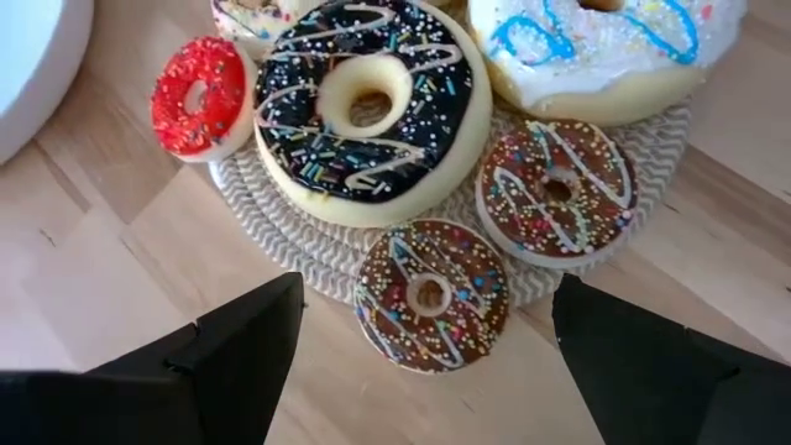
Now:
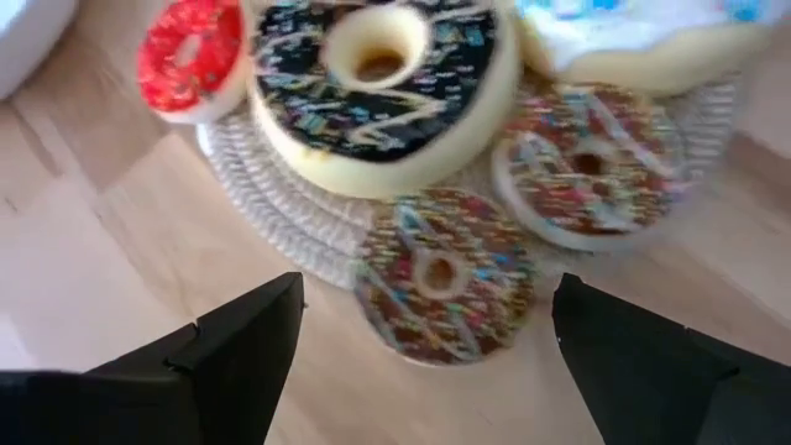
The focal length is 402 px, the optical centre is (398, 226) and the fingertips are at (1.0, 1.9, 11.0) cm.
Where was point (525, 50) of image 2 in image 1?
[497, 87]
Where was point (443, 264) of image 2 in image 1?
[429, 287]
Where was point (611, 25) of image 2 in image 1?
[568, 71]
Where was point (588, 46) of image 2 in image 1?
[550, 88]
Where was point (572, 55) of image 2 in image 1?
[537, 95]
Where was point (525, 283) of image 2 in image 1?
[498, 302]
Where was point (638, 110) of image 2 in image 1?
[592, 145]
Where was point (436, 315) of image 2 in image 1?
[425, 332]
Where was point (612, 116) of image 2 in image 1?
[571, 151]
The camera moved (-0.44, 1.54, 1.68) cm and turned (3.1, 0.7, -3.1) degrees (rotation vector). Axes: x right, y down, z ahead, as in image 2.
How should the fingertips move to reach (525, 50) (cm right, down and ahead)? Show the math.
Same point in image 1: (497, 87)
Lens distortion: small
Corrected for the turn = (497, 87) rotated by (-3.1, -0.7, 3.1) degrees = (497, 117)
Disparity in y = 117 − 50 = 67 px
Pixels from centre = 117 − 226 = -109 px
Depth = (focal length × move down − pixels from centre × move ahead) / disparity = (402 × 1.54 − (-109) × 1.68) / 67 = (619.08 − (-183.12)) / 67 = 802.2 / 67 = 12.0 cm
Right of the camera = (x − centre x) × depth / focal length = (525 − 398) × 12.0 / 402 = 3.8 cm
Down from the camera = (y − centre y) × depth / focal length = (50 − 226) × 12.0 / 402 = -5.3 cm
From the fingertips = (right, down, depth) − fingertips = (3.8, -5.3, 12.0) − (1.0, 1.9, 11.0) = (2.8, -7.2, 1.0) cm
Is that point where the fingertips would close? no
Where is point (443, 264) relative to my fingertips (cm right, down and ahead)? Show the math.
Same point in image 1: (429, 287)
Lens distortion: small
Corrected for the turn = (429, 287) rotated by (-3.1, -0.7, 3.1) degrees = (420, 311)
Disparity in y = 311 − 264 = 47 px
Pixels from centre = 311 − 226 = 85 px
Depth = (focal length × move down − pixels from centre × move ahead) / disparity = (402 × 1.54 − 85 × 1.68) / 47 = (619.08 − 142.8) / 47 = 476.28 / 47 = 10.1 cm
Right of the camera = (x − centre x) × depth / focal length = (443 − 398) × 10.1 / 402 = 1.1 cm
Down from the camera = (y − centre y) × depth / focal length = (264 − 226) × 10.1 / 402 = 1.0 cm
From the fingertips = (right, down, depth) − fingertips = (1.1, 1.0, 10.1) − (1.0, 1.9, 11.0) = (0.1, -0.9, -0.9) cm
Is that point where the fingertips would close? maybe
